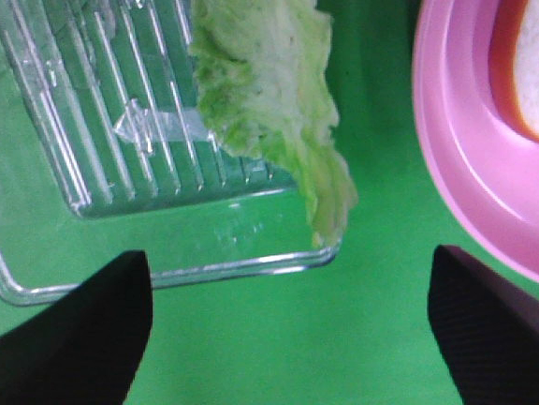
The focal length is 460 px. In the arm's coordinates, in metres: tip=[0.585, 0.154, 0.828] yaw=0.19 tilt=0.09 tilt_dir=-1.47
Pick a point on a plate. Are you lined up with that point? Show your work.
Plate: at (517, 191)
Where the gripper would land: (287, 147)
Gap right in the image: about 0.098 m
Gap up in the image: about -0.014 m
Image right, in the arm's axes = (cos(yaw), sin(yaw)) = (cos(0.19), sin(0.19)) = (0.982, 0.189)
Image up, in the arm's axes = (-sin(yaw), cos(yaw)) = (-0.189, 0.982)
Move = gap right * image right + gap up * image up = 0.098 * (0.982, 0.189) + (-0.014) * (-0.189, 0.982) = (0.099, 0.005) m
Goal = tip + move = (0.585, 0.154) + (0.099, 0.005) = (0.684, 0.159) m
Length of the move = sqrt(0.099^2 + 0.005^2) = 0.099 m
Lined up (within 0.02 m)? 0.099 >= 0.02, so no
